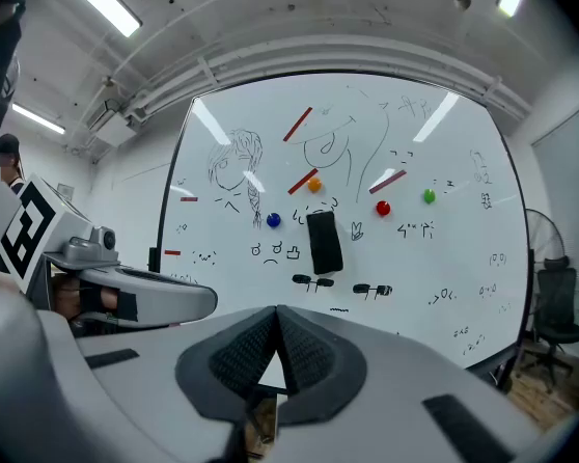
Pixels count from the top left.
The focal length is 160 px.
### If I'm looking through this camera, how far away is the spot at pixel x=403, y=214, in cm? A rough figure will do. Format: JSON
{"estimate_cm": 29}

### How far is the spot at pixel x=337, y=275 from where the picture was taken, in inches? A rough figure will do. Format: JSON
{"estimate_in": 12}

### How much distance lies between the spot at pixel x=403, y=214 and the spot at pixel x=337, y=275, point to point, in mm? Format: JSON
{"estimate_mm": 187}

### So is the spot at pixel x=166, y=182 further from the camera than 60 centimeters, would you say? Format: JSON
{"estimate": false}

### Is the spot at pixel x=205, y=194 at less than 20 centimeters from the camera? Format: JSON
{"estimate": false}

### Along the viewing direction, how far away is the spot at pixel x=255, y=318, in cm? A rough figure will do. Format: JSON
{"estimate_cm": 9}

